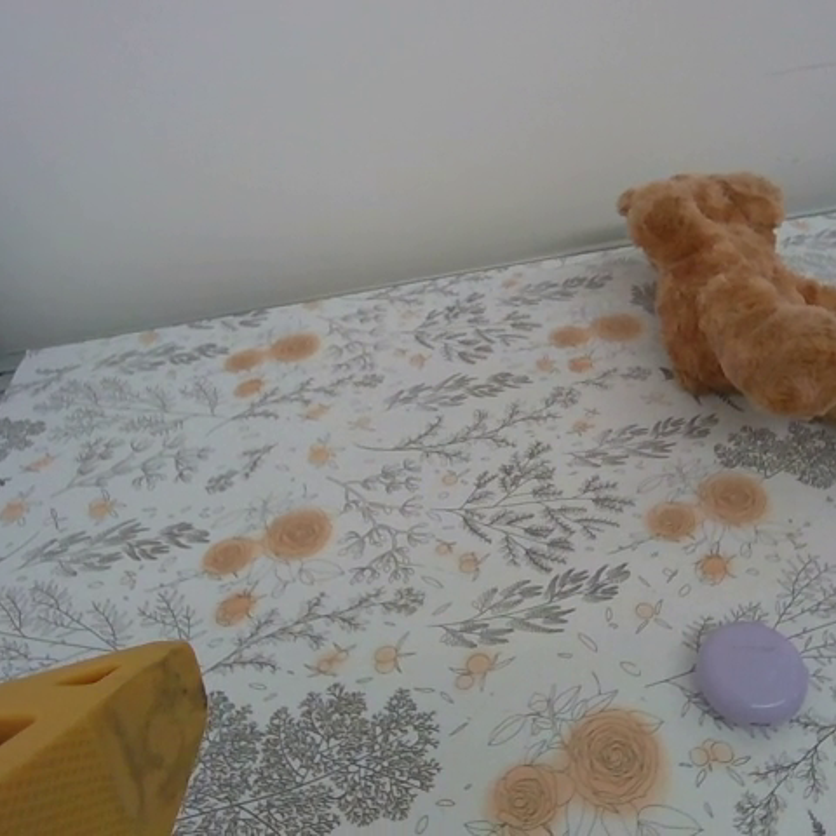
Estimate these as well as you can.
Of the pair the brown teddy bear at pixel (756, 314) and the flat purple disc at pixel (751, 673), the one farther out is the brown teddy bear.
